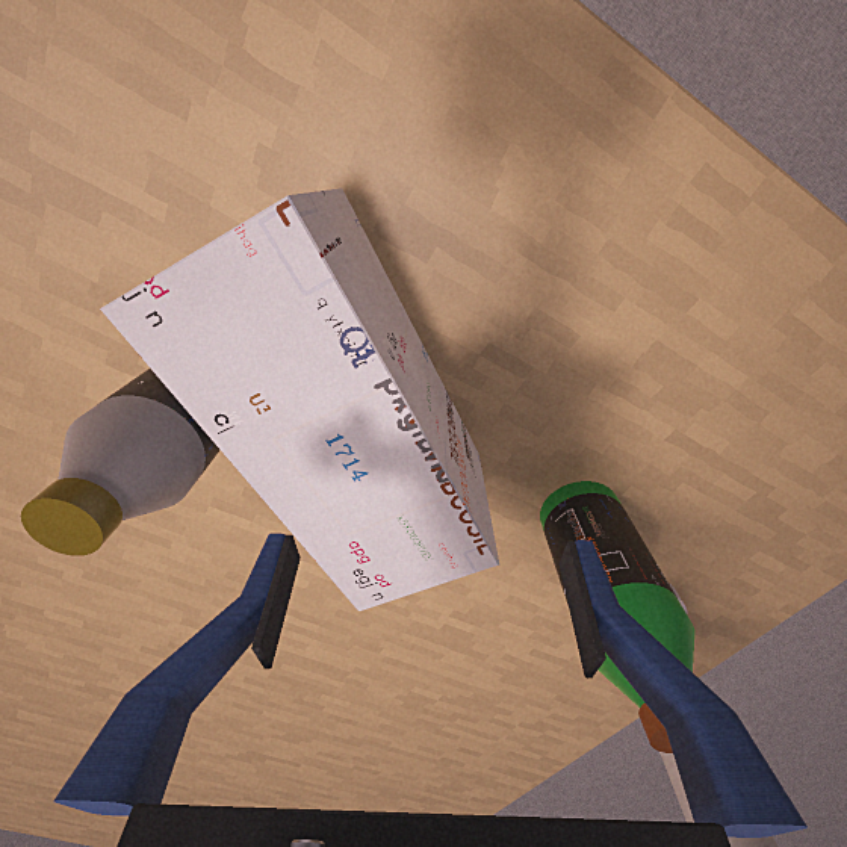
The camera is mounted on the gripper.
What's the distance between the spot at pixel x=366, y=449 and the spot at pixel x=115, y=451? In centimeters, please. 10.7 cm
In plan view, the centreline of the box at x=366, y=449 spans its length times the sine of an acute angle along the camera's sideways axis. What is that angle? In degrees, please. 27 degrees
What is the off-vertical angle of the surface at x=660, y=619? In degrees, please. 30 degrees
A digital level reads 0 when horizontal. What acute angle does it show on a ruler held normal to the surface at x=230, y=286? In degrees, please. 90 degrees
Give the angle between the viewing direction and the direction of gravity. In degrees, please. 29 degrees
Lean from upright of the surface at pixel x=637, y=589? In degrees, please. 0 degrees
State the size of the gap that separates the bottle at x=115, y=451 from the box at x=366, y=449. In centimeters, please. 2.0 cm
